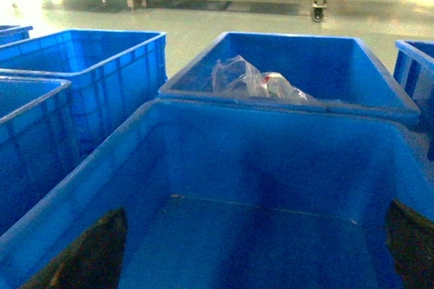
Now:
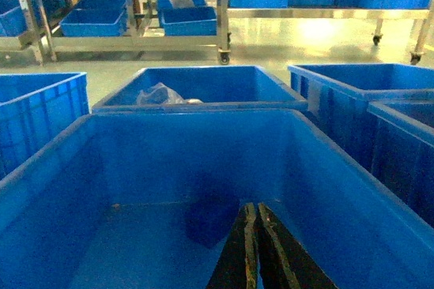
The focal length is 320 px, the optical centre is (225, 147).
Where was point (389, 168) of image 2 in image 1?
out of view
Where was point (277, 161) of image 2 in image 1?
[363, 181]
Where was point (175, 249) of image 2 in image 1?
[227, 266]
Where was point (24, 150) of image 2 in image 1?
[97, 118]
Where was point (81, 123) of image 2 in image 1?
[144, 113]
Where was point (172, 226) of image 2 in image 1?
[229, 234]
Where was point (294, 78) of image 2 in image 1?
[402, 59]
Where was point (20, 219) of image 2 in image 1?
[59, 242]
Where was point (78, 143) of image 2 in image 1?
[137, 138]
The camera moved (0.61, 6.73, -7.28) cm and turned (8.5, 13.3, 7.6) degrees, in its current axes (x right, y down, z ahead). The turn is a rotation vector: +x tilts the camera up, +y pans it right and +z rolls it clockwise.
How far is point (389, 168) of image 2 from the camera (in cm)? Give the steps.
Same point in image 1: out of view, so can't triangulate
Depth by eye ~ 46.4 cm
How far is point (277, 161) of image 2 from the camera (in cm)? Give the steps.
Same point in image 1: (363, 181)
Lens distortion: small
With the camera's turn undone = (363, 181) rotated by (-8.5, -13.3, -7.6) degrees = (290, 213)
Shift in y = 213 - 161 = 52 px
Pixels from centre = 213 - 147 = 66 px
Depth = (focal length * move down - pixels from centre * move ahead) / shift = (320 * 6.73 - 66 * (-7.28)) / 52 = (2153.6 - (-480.48)) / 52 = 2634.08 / 52 = 50.7 cm
